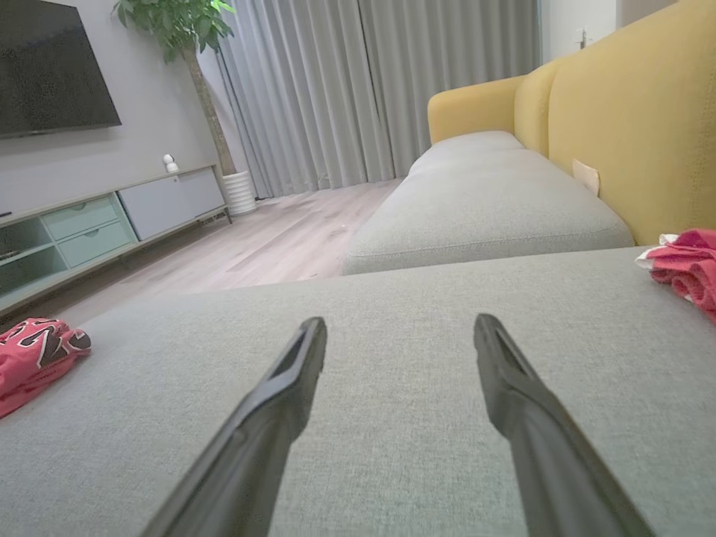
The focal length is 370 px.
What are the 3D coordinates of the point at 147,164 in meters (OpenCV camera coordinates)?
(-1.634, -0.805, 3.079)

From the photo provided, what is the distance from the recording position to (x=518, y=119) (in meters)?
2.238

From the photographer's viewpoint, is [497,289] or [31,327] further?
[31,327]

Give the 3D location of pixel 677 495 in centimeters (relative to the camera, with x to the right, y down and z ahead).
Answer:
(15.6, 11.1, 15.2)

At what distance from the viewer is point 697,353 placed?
0.735 feet

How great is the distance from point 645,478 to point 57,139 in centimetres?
317.7

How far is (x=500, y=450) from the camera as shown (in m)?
0.198

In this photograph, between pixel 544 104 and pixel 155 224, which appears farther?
pixel 155 224

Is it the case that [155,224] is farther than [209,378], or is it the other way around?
[155,224]

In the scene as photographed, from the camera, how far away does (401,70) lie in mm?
3565

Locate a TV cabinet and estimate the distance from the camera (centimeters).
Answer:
[52, 238], 200.4 centimeters

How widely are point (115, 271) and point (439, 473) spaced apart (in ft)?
9.510

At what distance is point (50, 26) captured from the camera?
7.798 ft

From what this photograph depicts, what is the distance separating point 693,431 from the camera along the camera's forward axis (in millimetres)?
177

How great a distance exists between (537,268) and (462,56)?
11.892 feet

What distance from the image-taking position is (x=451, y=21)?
3.308 meters

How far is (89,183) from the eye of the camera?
8.625 ft

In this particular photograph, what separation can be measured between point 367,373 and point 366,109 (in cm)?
385.5
